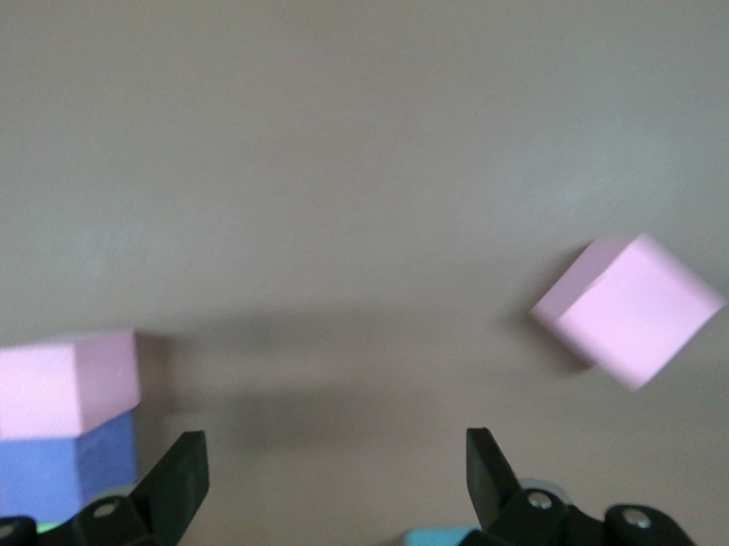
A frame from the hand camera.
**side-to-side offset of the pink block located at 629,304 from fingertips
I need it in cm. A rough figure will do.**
Right: 16 centimeters

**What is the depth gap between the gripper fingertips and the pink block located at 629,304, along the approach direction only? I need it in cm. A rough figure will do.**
8 centimeters

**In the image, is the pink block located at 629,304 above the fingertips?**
Yes

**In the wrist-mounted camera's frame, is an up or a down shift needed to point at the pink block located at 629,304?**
Up

